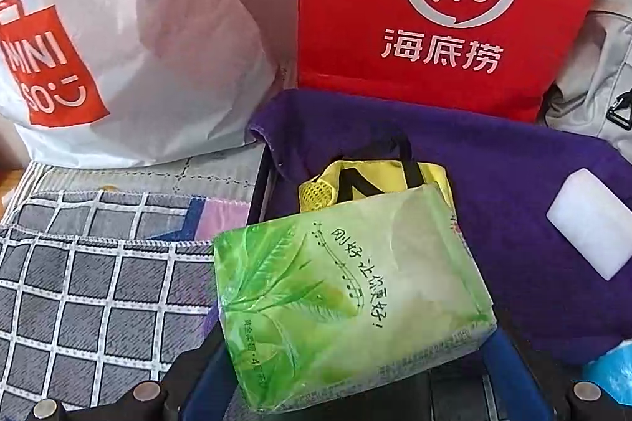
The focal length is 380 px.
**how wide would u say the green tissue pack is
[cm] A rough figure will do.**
Approx. 5 cm

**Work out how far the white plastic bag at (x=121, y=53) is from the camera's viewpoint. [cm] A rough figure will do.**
Approx. 17 cm

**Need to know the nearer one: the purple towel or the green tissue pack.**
The green tissue pack

